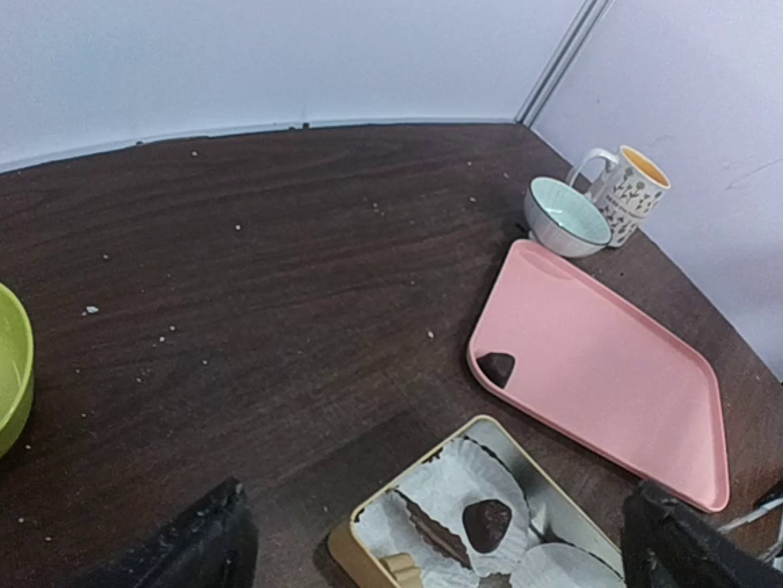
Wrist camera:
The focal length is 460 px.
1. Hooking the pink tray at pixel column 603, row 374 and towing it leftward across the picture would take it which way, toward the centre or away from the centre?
toward the centre
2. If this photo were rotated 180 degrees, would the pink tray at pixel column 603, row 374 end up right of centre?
no
